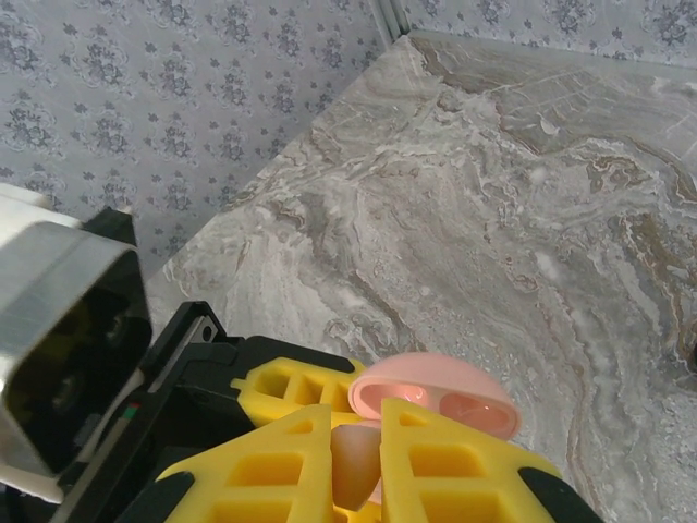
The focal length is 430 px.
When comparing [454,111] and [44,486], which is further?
[454,111]

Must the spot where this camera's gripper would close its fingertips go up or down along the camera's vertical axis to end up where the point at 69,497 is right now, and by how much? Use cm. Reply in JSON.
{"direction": "down", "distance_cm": 2.6}

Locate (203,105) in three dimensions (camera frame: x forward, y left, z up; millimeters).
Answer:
(616, 214, 228)

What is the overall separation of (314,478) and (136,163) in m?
0.633

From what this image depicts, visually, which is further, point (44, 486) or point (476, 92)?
point (476, 92)

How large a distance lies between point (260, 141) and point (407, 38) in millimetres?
294

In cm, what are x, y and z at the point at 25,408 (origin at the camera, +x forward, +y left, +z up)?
(7.9, 6.1, -2.7)

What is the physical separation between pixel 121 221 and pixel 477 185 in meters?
0.417

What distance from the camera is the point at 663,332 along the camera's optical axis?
1.051 feet

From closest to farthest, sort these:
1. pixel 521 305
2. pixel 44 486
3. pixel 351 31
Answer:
1. pixel 44 486
2. pixel 521 305
3. pixel 351 31

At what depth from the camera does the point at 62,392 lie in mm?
88

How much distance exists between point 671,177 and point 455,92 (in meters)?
0.284

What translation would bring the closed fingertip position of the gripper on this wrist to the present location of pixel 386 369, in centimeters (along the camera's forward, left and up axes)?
(2.6, -0.9, 0.5)

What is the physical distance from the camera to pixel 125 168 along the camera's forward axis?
23.26 inches

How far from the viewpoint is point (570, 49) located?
54.0cm

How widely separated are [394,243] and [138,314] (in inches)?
14.96

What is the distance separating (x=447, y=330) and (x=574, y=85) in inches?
13.15

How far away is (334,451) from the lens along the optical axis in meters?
0.081

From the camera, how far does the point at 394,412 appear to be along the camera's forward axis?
84 mm

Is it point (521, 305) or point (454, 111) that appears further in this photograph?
point (454, 111)

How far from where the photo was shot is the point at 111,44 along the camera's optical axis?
51.5cm

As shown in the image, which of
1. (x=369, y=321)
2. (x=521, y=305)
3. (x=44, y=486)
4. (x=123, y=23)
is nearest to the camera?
(x=44, y=486)

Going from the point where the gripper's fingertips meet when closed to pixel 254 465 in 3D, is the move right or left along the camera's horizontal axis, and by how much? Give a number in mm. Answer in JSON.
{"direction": "left", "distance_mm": 17}

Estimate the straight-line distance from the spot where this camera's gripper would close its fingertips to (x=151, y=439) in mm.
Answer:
68

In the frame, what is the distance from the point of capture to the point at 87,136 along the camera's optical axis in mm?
544

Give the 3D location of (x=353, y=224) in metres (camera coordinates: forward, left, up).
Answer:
(0.516, -0.004, 0.045)

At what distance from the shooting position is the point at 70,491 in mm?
111
